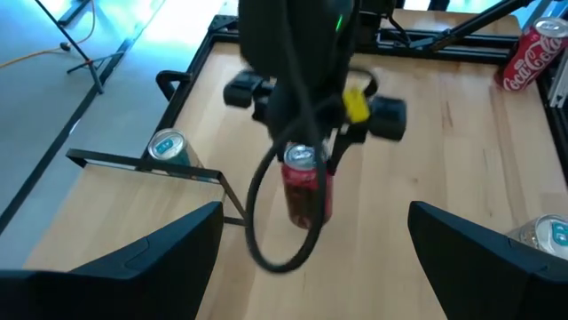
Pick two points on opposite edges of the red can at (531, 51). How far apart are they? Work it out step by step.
Actual span: about 6.5 cm
Endpoints: (519, 40), (546, 65)
Apparent span = sqrt((546 - 519)^2 + (65 - 40)^2) = 37 px
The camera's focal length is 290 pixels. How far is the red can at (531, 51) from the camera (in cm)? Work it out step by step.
Distance = focal length * actual span / apparent span = 290 * 6.5 / 37 = 50.9 cm
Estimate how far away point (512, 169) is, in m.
0.486
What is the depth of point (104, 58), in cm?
204.3
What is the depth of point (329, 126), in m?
0.227
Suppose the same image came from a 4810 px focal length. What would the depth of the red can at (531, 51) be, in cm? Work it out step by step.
Distance = focal length * actual span / apparent span = 4810 * 6.5 / 37 = 845.0 cm
